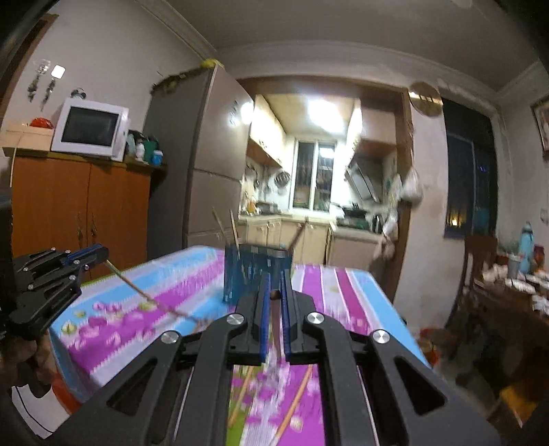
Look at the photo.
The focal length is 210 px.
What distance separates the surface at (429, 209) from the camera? 134.3 cm.
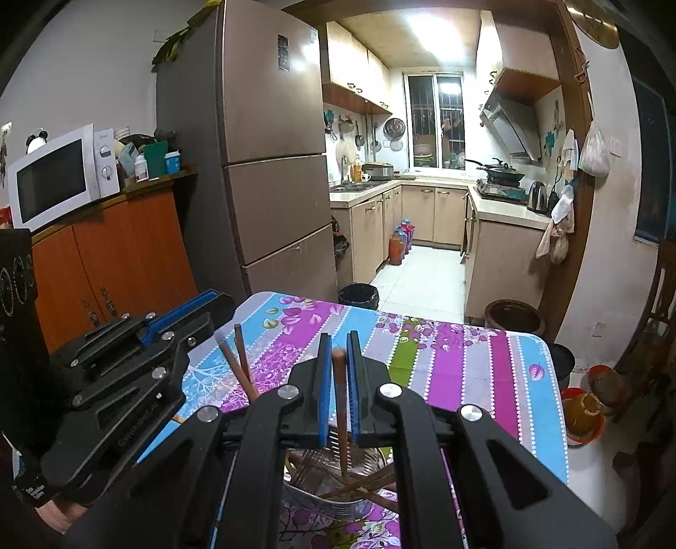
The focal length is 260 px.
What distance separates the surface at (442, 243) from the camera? 291.0 cm.
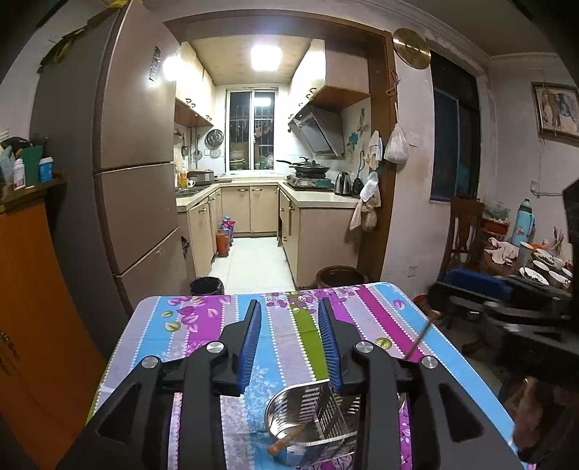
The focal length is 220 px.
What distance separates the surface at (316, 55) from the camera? 135.4 cm.
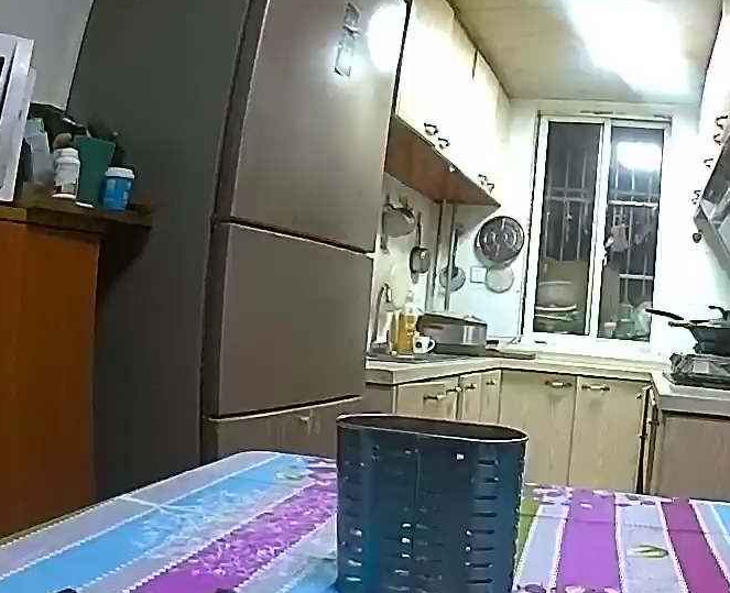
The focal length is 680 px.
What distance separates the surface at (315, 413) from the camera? 147.9 cm.
